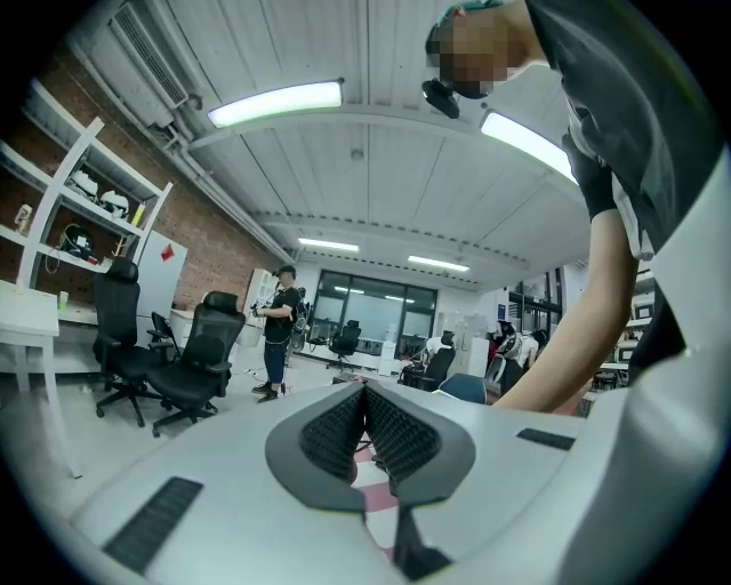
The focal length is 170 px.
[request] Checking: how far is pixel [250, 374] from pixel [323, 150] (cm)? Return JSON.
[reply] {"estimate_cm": 336}
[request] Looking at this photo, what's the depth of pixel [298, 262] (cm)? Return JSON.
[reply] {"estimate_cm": 502}
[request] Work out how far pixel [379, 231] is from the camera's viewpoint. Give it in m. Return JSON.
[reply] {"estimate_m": 2.99}
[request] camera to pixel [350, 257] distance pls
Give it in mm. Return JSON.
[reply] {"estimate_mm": 4784}
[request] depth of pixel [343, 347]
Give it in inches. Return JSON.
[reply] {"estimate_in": 159}
